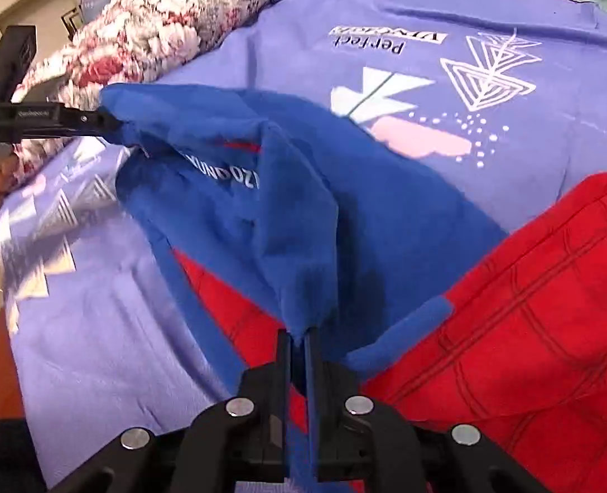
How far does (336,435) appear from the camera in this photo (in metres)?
0.071

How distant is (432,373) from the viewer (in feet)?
0.437

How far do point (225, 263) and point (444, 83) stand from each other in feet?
0.919

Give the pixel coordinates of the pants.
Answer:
[293, 201]

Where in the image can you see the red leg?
(583,290)

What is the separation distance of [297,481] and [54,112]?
30.3 centimetres

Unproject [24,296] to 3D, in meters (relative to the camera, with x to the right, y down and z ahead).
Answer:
(-0.272, 0.048, 0.252)

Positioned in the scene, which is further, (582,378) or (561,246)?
(561,246)

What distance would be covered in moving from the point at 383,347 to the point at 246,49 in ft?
1.635

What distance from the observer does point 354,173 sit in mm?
208

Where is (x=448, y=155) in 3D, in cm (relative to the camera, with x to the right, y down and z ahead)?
(11.4, -7.1, 24.7)

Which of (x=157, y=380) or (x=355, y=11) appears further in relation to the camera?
(x=355, y=11)

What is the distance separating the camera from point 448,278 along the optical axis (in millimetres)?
169

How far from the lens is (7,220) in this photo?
1.208 ft

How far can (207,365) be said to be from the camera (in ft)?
0.587

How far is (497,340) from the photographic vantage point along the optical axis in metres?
0.130

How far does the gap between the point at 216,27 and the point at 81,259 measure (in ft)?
1.708

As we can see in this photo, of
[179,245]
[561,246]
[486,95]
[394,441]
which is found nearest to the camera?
[394,441]

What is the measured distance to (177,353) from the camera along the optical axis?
186 mm
